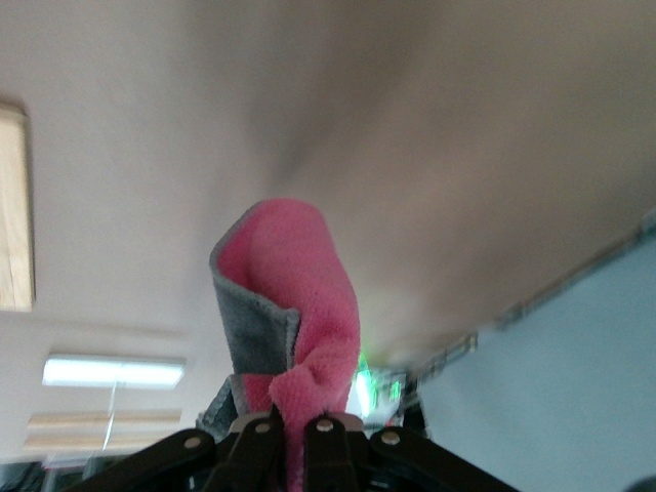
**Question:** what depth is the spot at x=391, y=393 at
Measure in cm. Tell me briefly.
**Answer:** Around 101.6 cm.

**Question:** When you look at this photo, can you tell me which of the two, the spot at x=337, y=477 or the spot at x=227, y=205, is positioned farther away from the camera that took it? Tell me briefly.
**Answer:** The spot at x=227, y=205 sits farther back.

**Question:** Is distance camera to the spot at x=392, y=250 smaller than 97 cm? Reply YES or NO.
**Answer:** YES

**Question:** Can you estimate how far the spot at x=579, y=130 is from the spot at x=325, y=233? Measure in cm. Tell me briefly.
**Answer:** ~38.3 cm

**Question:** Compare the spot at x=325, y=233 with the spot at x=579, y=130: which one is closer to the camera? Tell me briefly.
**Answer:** The nearer one is the spot at x=325, y=233.

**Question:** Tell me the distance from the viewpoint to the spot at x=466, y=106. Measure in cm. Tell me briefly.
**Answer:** 39.6 cm, roughly.

